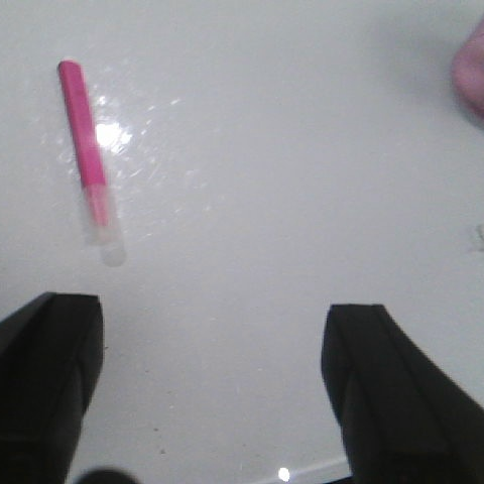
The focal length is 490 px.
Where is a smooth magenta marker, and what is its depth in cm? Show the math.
Position in the image: (71, 75)
Edge pixels: (68, 60), (103, 227)
Size in the image = sqrt((103 - 68)^2 + (227 - 60)^2) = 171 px
Actual size: about 11.6 cm
Distance = focal length * actual size / size in the image = 490 * 11.6 / 171 = 33.2 cm
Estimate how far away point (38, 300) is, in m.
0.10
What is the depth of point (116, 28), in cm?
35.9
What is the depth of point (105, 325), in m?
0.29
